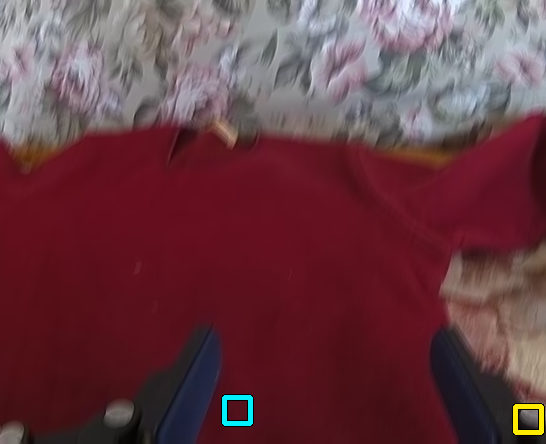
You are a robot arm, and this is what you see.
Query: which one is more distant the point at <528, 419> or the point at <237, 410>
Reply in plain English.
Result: The point at <237, 410>, it's more distant.
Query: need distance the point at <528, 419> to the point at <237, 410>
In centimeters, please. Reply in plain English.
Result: I'd say 13.4 cm.
